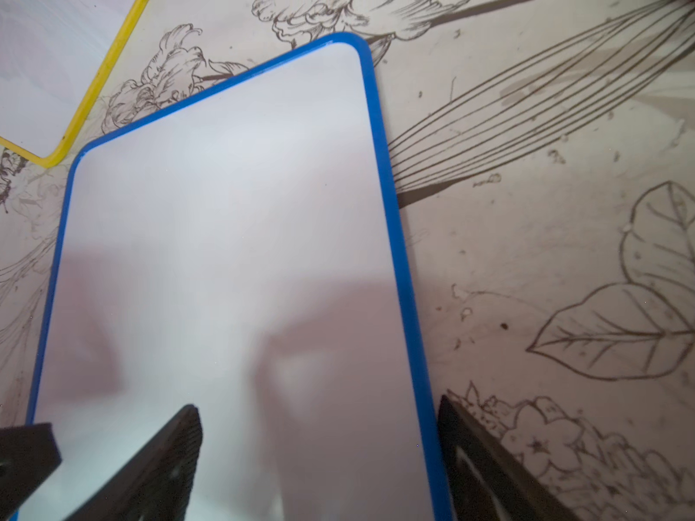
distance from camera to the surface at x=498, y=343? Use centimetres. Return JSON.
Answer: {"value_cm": 10.5}
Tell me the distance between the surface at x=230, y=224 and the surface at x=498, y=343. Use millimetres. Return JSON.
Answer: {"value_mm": 124}
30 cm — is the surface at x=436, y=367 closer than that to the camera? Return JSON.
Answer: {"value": true}
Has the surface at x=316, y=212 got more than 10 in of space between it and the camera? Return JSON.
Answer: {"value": false}
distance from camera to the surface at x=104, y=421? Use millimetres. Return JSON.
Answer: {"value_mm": 137}
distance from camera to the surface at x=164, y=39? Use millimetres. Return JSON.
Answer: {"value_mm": 196}
